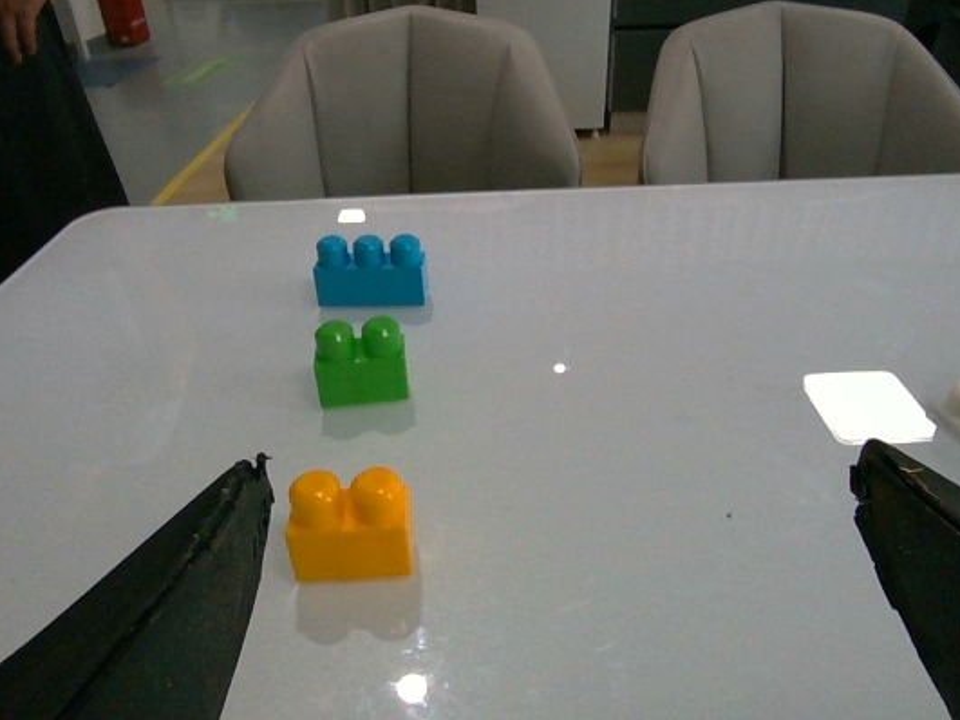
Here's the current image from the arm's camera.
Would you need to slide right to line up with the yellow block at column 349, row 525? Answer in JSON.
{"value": false}
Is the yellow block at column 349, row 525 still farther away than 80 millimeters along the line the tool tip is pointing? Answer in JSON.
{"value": true}
